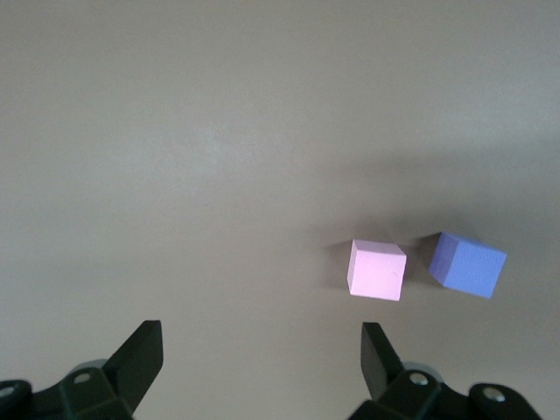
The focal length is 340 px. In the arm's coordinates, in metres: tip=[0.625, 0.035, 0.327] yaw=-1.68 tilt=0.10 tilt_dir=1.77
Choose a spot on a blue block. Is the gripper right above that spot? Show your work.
Blue block: at (465, 264)
Where the gripper would land: (298, 229)
Offset right in the image ≈ 0.211 m
Offset up in the image ≈ -0.036 m
Image right, in the arm's axes = (cos(yaw), sin(yaw)) = (cos(-1.68), sin(-1.68)) = (-0.109, -0.994)
Image up, in the arm's axes = (-sin(yaw), cos(yaw)) = (0.994, -0.109)
Move = offset right · image right + offset up · image up = 0.211 · (-0.109, -0.994) + (-0.036) · (0.994, -0.109) = (-0.059, -0.206) m
New position = tip + move = (0.625, 0.035) + (-0.059, -0.206) = (0.566, -0.171) m
Length of the move = √((-0.059)² + (-0.206)²) = 0.214 m
Lined up (within 0.02 m)? 0.214 ≥ 0.02, so no
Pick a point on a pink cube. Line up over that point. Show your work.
Pink cube: at (376, 270)
Where the gripper would land: (298, 229)
Offset right in the image ≈ 0.102 m
Offset up in the image ≈ -0.044 m
Image right, in the arm's axes = (cos(yaw), sin(yaw)) = (cos(-1.68), sin(-1.68)) = (-0.109, -0.994)
Image up, in the arm's axes = (-sin(yaw), cos(yaw)) = (0.994, -0.109)
Move = offset right · image right + offset up · image up = 0.102 · (-0.109, -0.994) + (-0.044) · (0.994, -0.109) = (-0.055, -0.097) m
New position = tip + move = (0.625, 0.035) + (-0.055, -0.097) = (0.570, -0.062) m
Length of the move = √((-0.055)² + (-0.097)²) = 0.112 m
Lined up before moving (within 0.02 m)? 0.112 ≥ 0.02, so no
